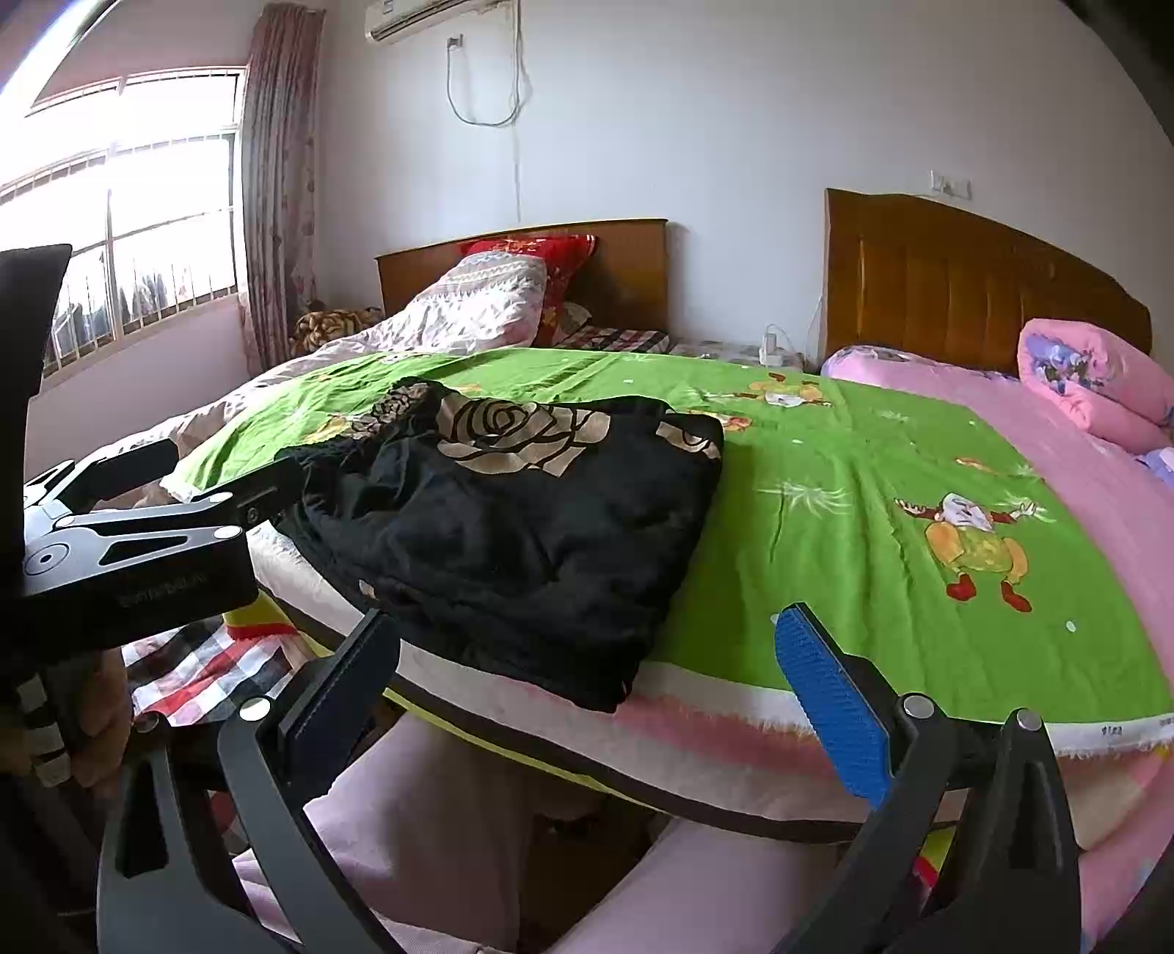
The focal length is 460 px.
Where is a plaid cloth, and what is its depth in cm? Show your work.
Location: (625, 339)
Endpoints: (567, 336), (671, 341)
Apparent size = sqrt((671 - 567)^2 + (341 - 336)^2) = 104 px
Actual size: about 38.0 cm
Distance = focal length * actual size / apparent size = 460 * 38.0 / 104 = 168.1 cm
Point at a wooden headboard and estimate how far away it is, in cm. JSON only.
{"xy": [923, 276], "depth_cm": 115.5}
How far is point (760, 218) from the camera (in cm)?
139.0
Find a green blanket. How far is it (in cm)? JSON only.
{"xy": [882, 508], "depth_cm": 27.3}
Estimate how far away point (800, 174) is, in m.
1.25
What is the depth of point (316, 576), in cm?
24.4
